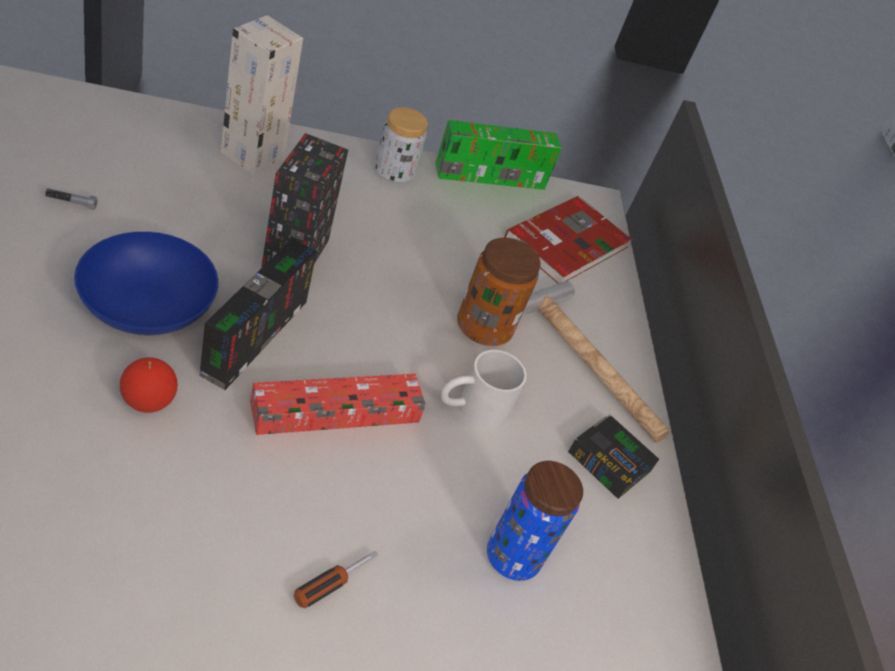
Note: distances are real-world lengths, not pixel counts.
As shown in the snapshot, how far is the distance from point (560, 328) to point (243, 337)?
1.498ft

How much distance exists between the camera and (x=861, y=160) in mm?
3880

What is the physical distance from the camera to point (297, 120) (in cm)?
311.8

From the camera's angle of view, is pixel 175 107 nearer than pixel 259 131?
No

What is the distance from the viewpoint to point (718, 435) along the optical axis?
4.050 ft

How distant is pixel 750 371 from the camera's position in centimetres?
118.0

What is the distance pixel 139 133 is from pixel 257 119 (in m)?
0.20

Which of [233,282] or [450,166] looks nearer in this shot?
[233,282]

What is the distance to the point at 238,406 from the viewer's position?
3.734 feet

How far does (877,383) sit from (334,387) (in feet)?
7.61

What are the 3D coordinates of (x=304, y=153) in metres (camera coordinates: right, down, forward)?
(-0.182, -0.232, 1.228)

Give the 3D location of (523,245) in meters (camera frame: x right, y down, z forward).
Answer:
(0.100, -0.117, 1.258)

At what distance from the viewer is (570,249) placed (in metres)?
1.47

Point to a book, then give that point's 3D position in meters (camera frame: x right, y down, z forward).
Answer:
(570, 238), at (0.190, -0.149, 1.487)

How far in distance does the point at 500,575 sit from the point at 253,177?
0.70 metres

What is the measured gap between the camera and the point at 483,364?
121.2 cm

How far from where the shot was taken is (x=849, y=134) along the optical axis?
157.78 inches

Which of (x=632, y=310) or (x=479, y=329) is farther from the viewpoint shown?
(x=632, y=310)
